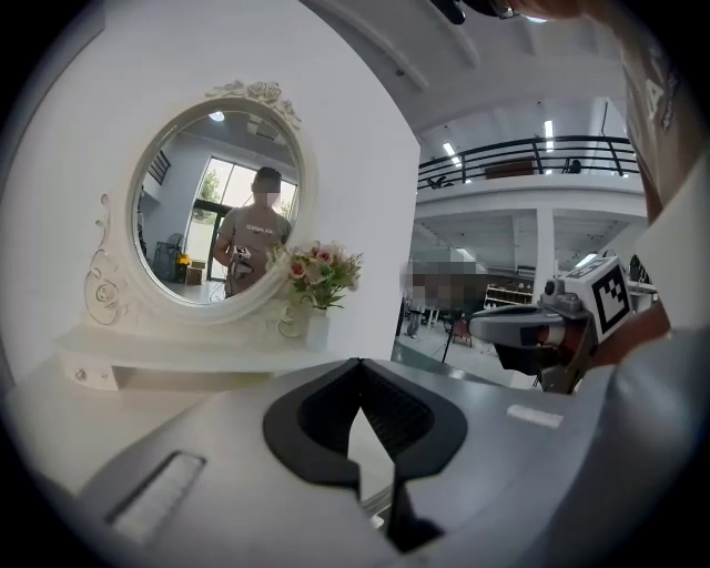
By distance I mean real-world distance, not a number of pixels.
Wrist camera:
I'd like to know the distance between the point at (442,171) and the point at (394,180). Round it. They're about 321cm apart.
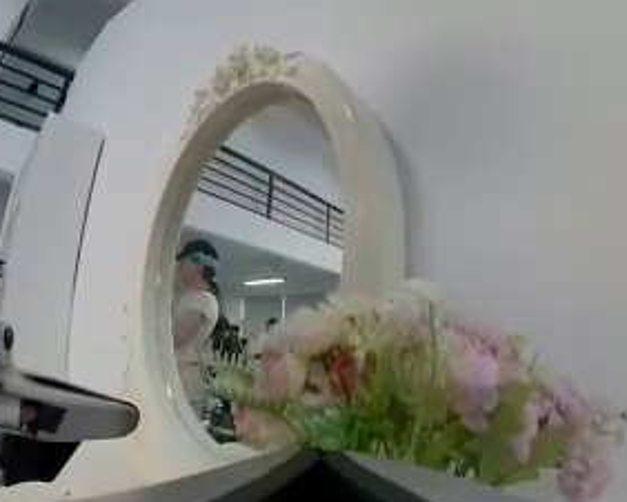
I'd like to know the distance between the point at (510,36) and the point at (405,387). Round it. They're about 38cm apart.
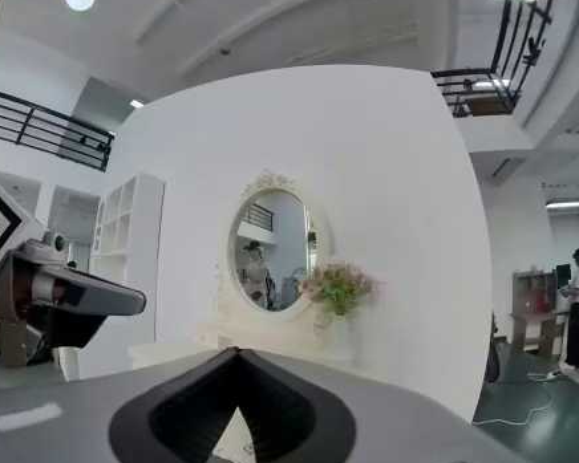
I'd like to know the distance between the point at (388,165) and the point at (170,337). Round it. They're about 157cm apart.
